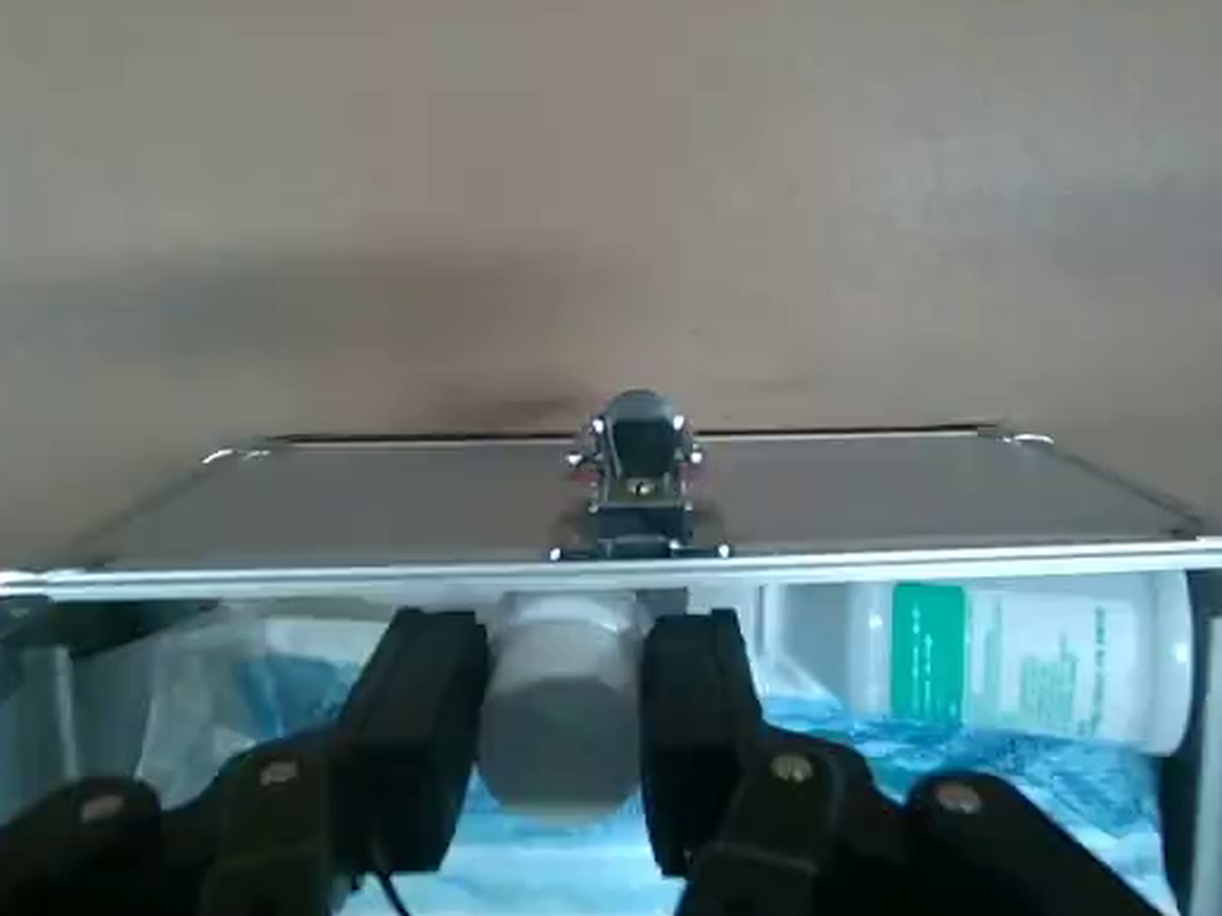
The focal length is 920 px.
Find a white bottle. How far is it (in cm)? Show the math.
Pixel: (1068, 656)
Edge pixels: (793, 663), (1192, 663)
Size in the image = 1192 − 793 = 399 px
Actual size ≈ 7.6 cm
Distance = focal length × actual size ÷ size in the image = 920 × 7.6 ÷ 399 = 17.5 cm
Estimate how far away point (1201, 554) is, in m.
0.16
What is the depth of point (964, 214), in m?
0.28
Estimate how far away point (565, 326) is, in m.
0.28
